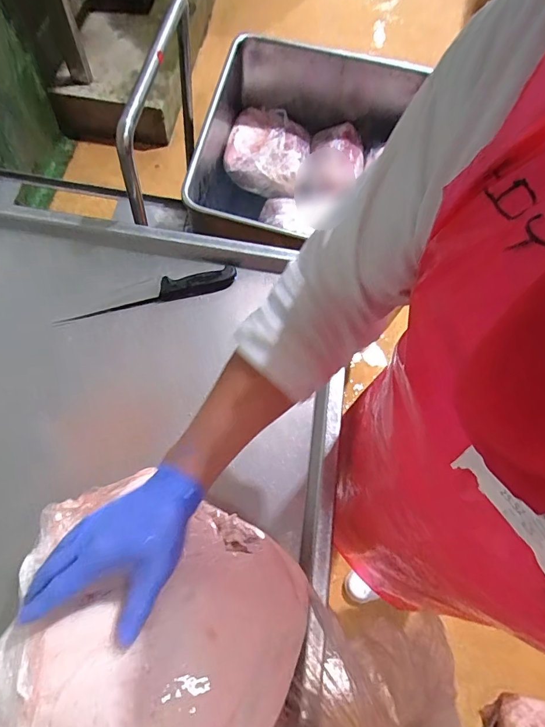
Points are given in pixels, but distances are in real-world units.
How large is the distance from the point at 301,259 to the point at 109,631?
0.386 m

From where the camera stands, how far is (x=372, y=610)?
126.1 cm

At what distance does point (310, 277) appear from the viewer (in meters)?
0.390

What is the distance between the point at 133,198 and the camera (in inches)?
30.79

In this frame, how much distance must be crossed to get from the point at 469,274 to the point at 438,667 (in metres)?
0.586

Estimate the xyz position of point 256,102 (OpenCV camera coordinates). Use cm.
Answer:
(-5.0, -81.5, 132.2)

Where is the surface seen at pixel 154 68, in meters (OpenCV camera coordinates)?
(-0.207, -0.513, 0.736)

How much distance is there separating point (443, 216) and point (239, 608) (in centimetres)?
40.4

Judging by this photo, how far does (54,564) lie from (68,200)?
5.513 feet

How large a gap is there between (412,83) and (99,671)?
4.843 ft

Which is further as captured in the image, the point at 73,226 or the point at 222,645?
the point at 73,226

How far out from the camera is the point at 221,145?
1.284m

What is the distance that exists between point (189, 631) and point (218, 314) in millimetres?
496

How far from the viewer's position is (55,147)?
1.733m

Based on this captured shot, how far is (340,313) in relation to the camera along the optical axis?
15.85 inches

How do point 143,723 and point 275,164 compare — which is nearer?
point 143,723

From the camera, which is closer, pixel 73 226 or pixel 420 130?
pixel 420 130

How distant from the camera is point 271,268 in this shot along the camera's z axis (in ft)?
2.533

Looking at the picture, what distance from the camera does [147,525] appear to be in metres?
0.390

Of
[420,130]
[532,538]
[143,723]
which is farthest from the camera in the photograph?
[143,723]

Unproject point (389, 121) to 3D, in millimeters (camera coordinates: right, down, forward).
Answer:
(354, -733, 1285)

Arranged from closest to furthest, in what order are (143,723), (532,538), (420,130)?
1. (532,538)
2. (420,130)
3. (143,723)

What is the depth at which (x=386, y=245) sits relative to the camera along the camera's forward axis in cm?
33.3
